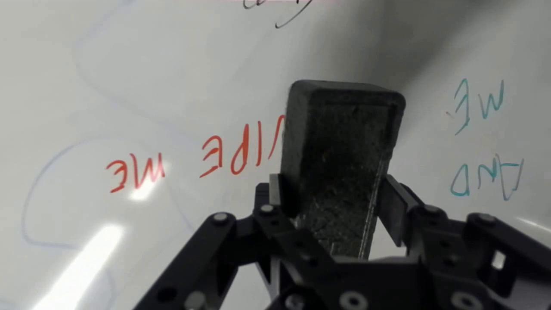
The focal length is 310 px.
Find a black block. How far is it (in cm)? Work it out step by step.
Location: (340, 156)
Opposite edges: (282, 153), (381, 177)
Apparent span = sqrt((381 - 282)**2 + (177 - 153)**2) = 102 px
Physical span ~ 5.1 cm
Depth = focal length * physical span / apparent span = 310 * 5.1 / 102 = 15.5 cm
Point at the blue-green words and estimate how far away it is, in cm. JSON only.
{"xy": [487, 177], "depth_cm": 29.9}
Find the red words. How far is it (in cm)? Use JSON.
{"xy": [246, 151], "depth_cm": 24.7}
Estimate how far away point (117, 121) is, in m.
0.225
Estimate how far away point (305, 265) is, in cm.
8.8
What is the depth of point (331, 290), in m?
0.076
